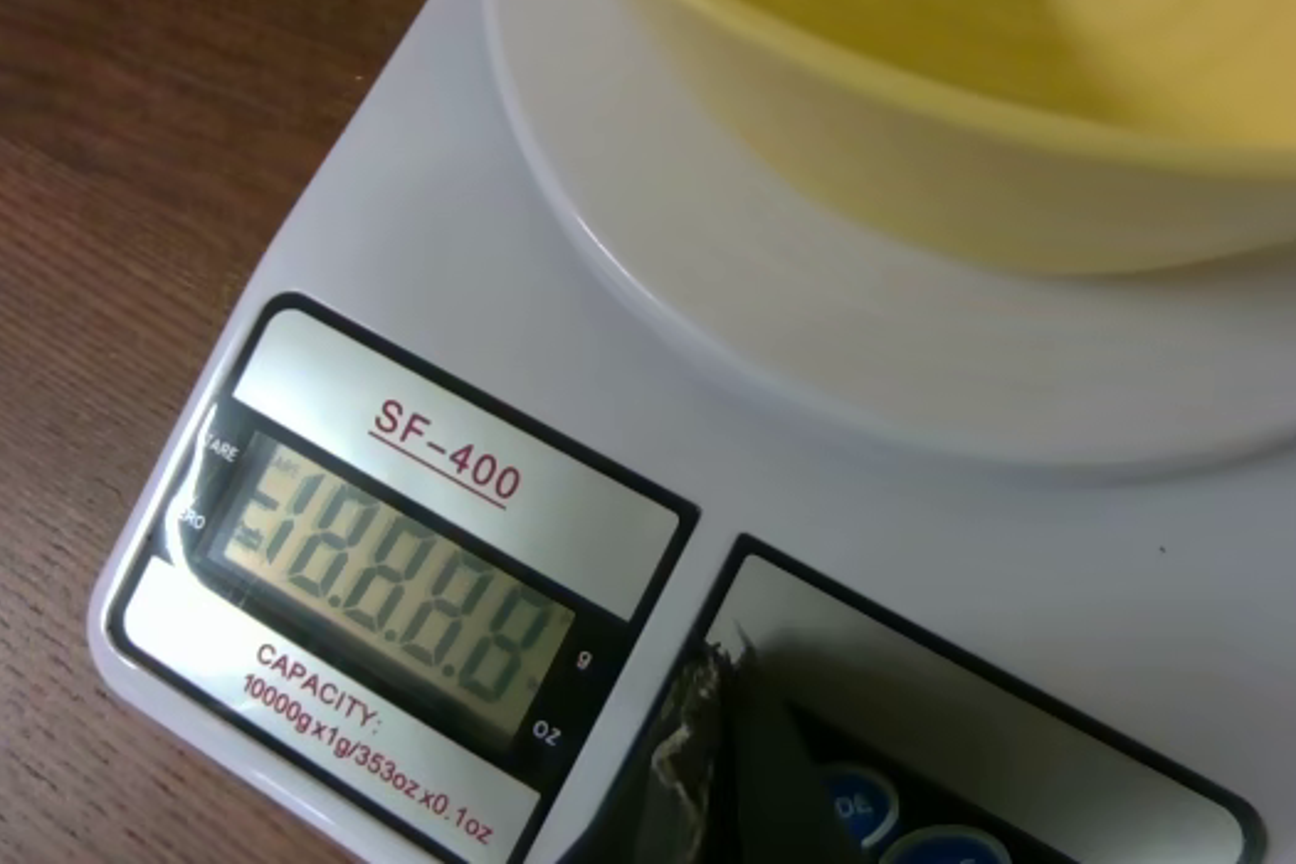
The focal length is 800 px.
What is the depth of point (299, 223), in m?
0.113
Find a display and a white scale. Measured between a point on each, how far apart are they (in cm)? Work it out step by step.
Display: pixel (448, 615), depth: about 10.5 cm
White scale: pixel (475, 507), depth: about 10.5 cm
Gap across the image: about 1.5 cm
Depth gap = 10.5 - 10.5 = 0.0 cm
Distance = sqrt(gap across the image^2 + depth gap^2) = sqrt(1.5^2 + 0.0^2) = 1.5 cm
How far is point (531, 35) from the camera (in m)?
0.100
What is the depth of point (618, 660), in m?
0.101
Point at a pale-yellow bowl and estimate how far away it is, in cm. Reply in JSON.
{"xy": [1131, 99], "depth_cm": 8.8}
